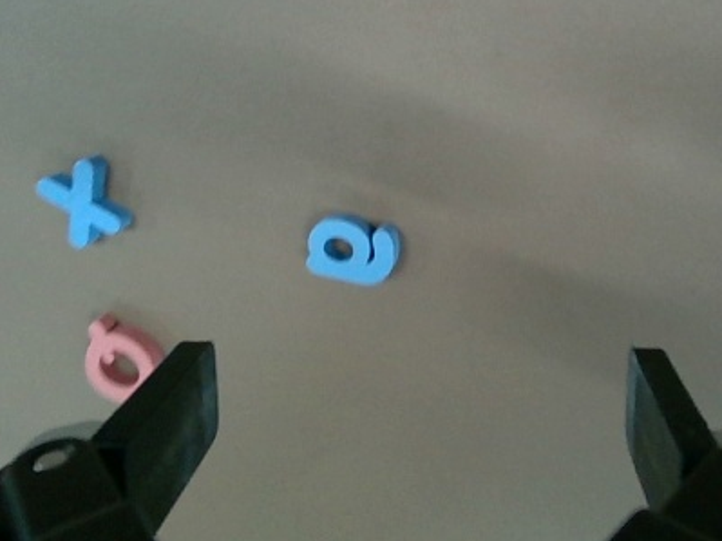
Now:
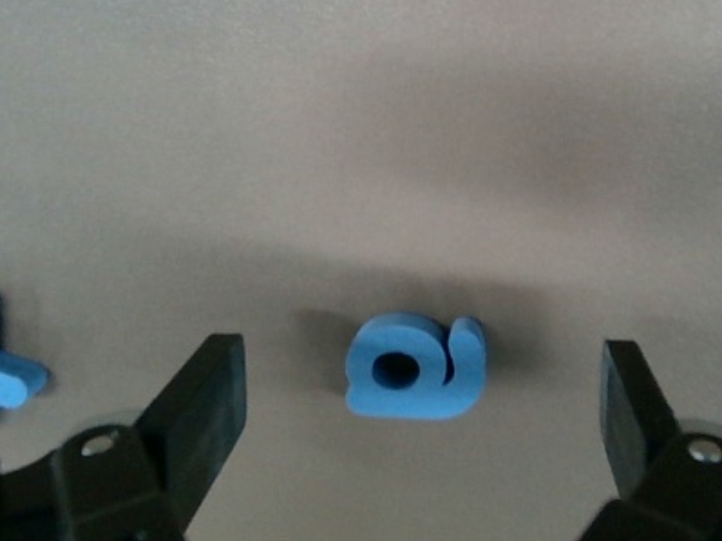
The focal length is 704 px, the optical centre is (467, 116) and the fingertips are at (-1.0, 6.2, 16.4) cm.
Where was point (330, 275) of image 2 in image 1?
[305, 183]
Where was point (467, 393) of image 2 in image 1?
[382, 270]
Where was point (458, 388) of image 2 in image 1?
[377, 266]
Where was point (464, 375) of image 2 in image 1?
[381, 259]
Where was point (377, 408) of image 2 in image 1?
[325, 271]
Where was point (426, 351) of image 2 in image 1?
[358, 240]
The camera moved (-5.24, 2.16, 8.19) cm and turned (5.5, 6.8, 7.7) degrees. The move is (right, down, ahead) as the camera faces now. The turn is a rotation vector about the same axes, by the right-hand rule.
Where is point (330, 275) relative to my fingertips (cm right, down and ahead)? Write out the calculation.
Match in image 1: (305, 183)
Lens distortion: small
Without the rotation = (305, 183) rotated by (-5.5, -6.8, -7.7) degrees = (227, 284)
Shift in x = 227 - 330 = -103 px
Pixels from centre = 227 - 467 = -240 px
Depth = (focal length · move right - pixels from centre · move ahead) / shift = (704 · (-5.24) - (-240) · 8.19) / (-103) = (-3688.96 - (-1965.6)) / (-103) = -1723.36 / (-103) = 16.7 cm
Right of the camera = (x - centre x) · depth / focal length = (330 - 467) · 16.7 / 704 = -3.2 cm
Down from the camera = (y - centre y) · depth / focal length = (275 - 116) · 16.7 / 704 = 3.8 cm
From the fingertips = (right, down, depth) - fingertips = (-3.2, 3.8, 16.7) - (-1.0, 6.2, 16.4) = (-2.2, -2.4, 0.3) cm
Between the fingers? no
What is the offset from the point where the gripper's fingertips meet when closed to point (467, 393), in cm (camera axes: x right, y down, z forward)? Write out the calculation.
Match in image 1: (382, 270)
Lens distortion: small
Without the rotation = (382, 270) rotated by (-5.5, -6.8, -7.7) degrees = (320, 363)
Shift in x = 320 - 467 = -147 px
Pixels from centre = 320 - 467 = -147 px
Depth = (focal length · move right - pixels from centre · move ahead) / shift = (704 · (-5.24) - (-147) · 8.19) / (-147) = (-3688.96 - (-1203.93)) / (-147) = -2485.03 / (-147) = 16.9 cm
Right of the camera = (x - centre x) · depth / focal length = (467 - 467) · 16.9 / 704 = 0.0 cm
Down from the camera = (y - centre y) · depth / focal length = (393 - 116) · 16.9 / 704 = 6.6 cm
From the fingertips = (right, down, depth) - fingertips = (0.0, 6.6, 16.9) - (-1.0, 6.2, 16.4) = (1.0, 0.4, 0.5) cm
Between the fingers? yes
